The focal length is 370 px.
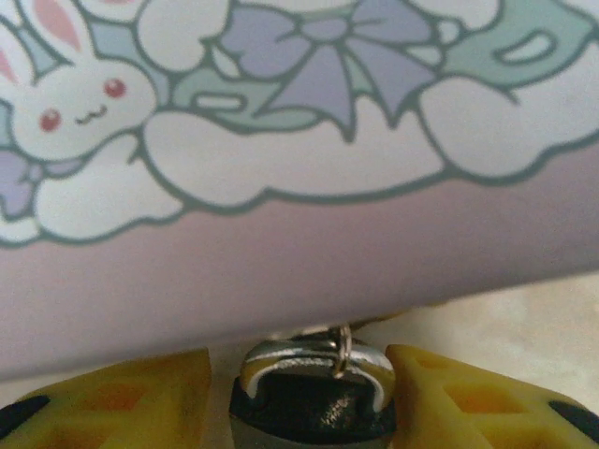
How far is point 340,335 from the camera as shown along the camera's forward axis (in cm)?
6.1

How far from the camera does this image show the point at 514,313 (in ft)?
0.320

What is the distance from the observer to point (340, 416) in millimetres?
64

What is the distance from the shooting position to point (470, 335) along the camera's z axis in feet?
0.317

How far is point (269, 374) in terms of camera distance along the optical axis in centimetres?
6.6

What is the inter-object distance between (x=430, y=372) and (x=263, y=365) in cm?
3.6

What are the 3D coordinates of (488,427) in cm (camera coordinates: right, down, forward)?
(3.1, 3.2, 5.8)

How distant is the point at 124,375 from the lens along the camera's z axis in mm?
73

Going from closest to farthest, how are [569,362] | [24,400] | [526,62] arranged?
1. [526,62]
2. [24,400]
3. [569,362]

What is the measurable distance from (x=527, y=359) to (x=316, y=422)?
64 mm

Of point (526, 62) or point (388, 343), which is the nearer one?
point (526, 62)

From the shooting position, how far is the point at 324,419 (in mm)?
64

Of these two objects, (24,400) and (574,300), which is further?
(574,300)

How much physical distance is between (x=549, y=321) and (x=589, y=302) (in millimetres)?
12

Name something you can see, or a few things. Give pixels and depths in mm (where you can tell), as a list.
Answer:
- blue bunny tin (299,233)
- small padlock (314,402): 64 mm

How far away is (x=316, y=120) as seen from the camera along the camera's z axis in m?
0.037

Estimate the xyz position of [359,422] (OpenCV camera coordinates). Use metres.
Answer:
(0.012, 0.034, 0.065)
